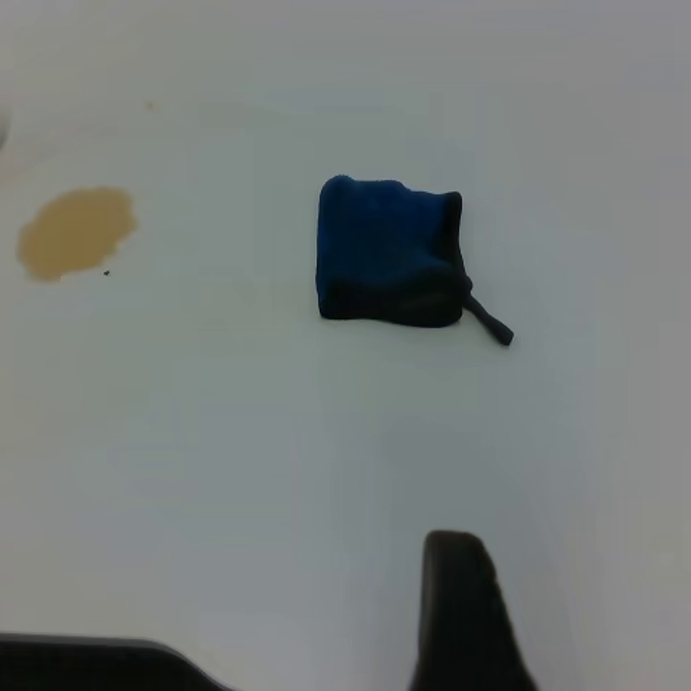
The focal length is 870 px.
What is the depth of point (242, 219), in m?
0.62
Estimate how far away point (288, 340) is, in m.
0.56
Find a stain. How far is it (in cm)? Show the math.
Location: (75, 233)
Endpoints: (17, 250), (131, 214)
Size in the image = sqrt((131 - 17)^2 + (250 - 214)^2) = 120 px
Physical size: about 8.3 cm
Depth = focal length * physical size / size in the image = 870 * 8.3 / 120 = 60.2 cm
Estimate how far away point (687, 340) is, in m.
0.55
